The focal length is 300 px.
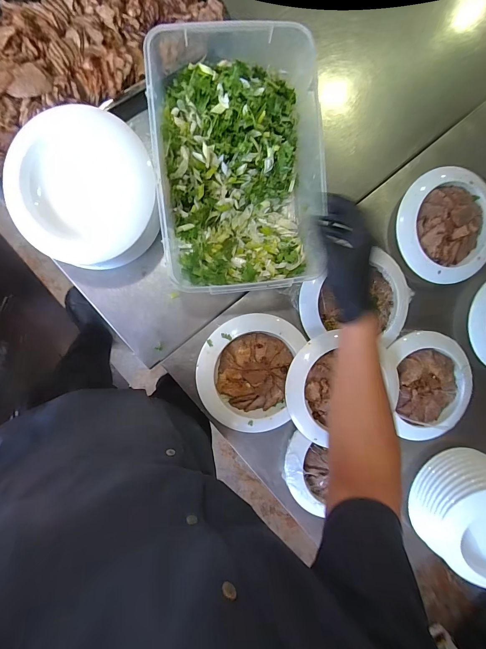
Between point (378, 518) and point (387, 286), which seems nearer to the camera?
point (378, 518)

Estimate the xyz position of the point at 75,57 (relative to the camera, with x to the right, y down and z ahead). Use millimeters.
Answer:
(-297, -473, 538)

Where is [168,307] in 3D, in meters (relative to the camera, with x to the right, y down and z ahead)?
(-0.156, -0.035, 0.636)

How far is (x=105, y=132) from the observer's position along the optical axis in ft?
1.64

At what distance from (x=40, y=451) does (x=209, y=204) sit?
0.48m

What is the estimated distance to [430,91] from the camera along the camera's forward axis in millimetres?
657

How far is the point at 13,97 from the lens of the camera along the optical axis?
1.715 ft

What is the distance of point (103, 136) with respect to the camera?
503 mm

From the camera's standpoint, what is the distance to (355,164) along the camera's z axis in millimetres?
657

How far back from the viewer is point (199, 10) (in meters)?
0.57

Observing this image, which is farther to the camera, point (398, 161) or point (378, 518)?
point (398, 161)

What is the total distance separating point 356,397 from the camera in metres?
0.41

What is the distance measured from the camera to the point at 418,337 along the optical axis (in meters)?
0.70

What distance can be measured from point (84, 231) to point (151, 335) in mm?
229

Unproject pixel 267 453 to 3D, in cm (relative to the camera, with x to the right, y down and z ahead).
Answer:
(5.4, 28.5, 67.4)

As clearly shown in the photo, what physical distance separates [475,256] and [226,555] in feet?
2.33

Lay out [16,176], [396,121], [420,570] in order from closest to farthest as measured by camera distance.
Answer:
[16,176] → [396,121] → [420,570]

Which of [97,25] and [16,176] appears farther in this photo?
[97,25]

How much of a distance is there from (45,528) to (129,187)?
503 mm

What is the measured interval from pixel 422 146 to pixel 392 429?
2.045 ft

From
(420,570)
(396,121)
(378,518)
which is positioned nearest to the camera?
(378,518)

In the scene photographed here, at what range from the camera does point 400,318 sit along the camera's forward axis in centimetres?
64.0

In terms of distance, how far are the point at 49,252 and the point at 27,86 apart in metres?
0.28
